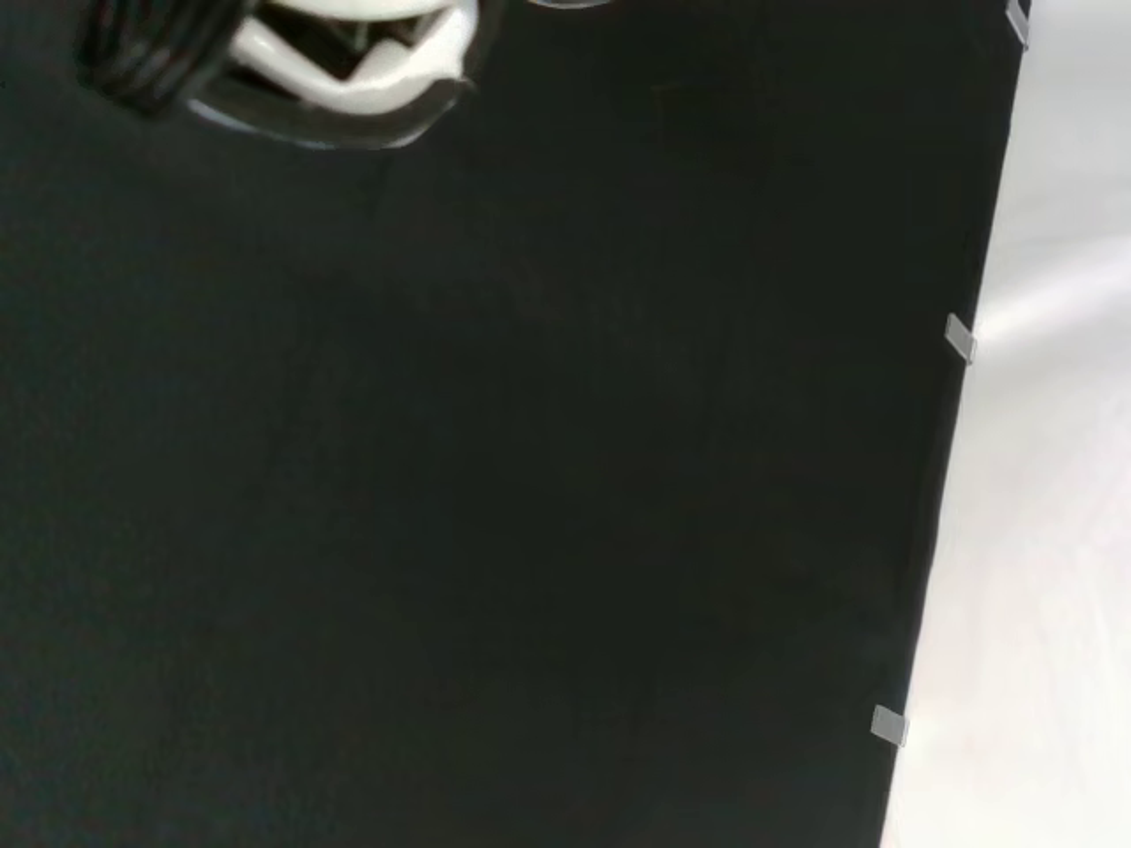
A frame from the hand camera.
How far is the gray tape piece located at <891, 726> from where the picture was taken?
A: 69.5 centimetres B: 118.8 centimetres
A

